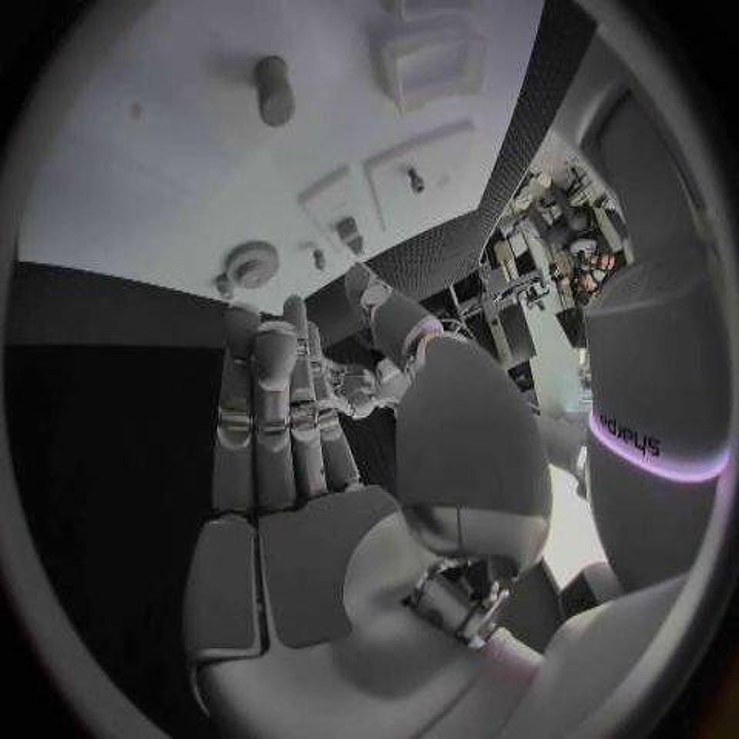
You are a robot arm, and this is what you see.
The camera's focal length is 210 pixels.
Prompt: Where in the image do you see the disc, and how far from the camera (in m)? Return JSON.
Response: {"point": [250, 264], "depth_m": 0.19}

Prompt: At what distance from the camera does the point at (498, 207) appear in m? Round it. Return JSON.
Response: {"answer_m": 0.29}

Prompt: distance camera the point at (217, 314)
Give it in m. Round it. Return JSON.
Response: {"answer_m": 0.26}

